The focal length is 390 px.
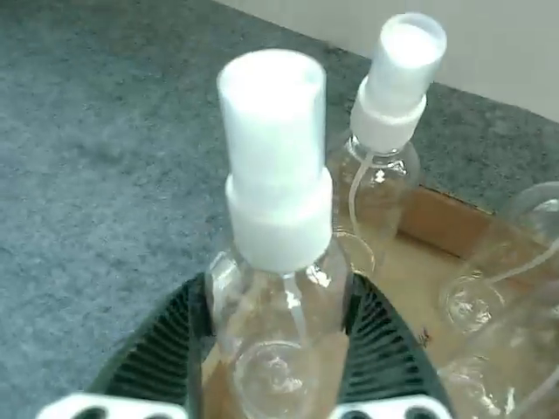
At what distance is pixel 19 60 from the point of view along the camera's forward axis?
1.062ft

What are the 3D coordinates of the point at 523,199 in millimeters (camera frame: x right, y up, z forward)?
(92, 4, 157)

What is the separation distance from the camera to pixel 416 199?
8.54 inches

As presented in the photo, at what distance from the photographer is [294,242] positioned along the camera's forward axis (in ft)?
0.295

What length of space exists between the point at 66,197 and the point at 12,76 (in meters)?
0.143

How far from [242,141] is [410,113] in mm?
70

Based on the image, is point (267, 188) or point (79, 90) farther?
point (79, 90)

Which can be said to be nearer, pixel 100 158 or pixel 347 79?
pixel 100 158

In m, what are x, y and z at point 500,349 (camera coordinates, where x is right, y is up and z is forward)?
(0.108, -0.072, 0.204)

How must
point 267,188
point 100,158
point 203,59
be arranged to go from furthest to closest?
point 203,59, point 100,158, point 267,188

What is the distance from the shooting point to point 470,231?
0.214 metres

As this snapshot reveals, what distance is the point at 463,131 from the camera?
29.4 cm

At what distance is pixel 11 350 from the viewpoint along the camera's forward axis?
0.195 metres

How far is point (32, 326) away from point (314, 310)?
0.559ft

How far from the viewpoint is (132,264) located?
22.4cm

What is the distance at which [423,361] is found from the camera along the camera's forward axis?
0.290ft

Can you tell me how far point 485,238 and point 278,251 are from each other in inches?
6.35
